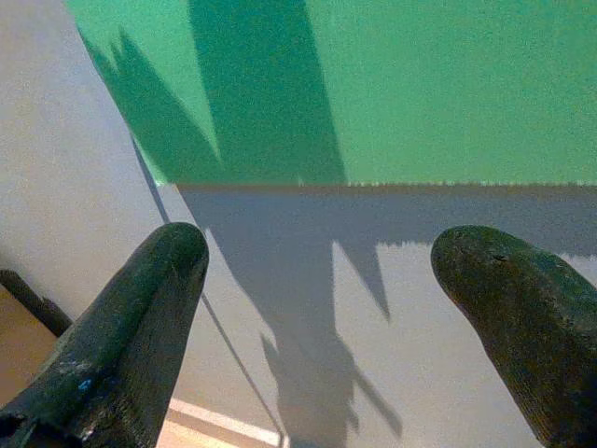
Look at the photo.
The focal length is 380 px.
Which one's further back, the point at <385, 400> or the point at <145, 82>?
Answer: the point at <385, 400>
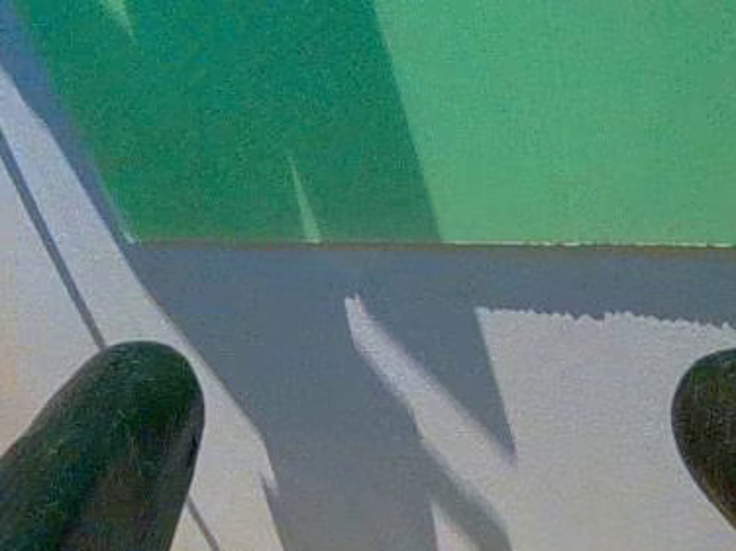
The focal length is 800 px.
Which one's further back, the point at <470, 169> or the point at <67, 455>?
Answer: the point at <470, 169>
